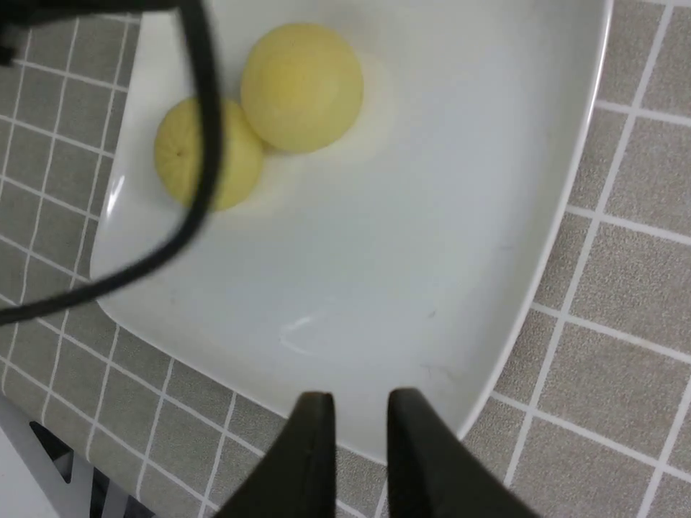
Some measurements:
Depth estimate for the surface at (257, 484), please. 8.3 centimeters
Checking: how far is the surface at (316, 275) from my camera right now? 31.4 centimeters
What's the z-distance of the surface at (561, 71) from the camera? 25.3 centimeters
Let me know the depth of the surface at (599, 356). 25.1 centimeters
Is the separation between the surface at (671, 442) and the camera under 10 centimeters? no
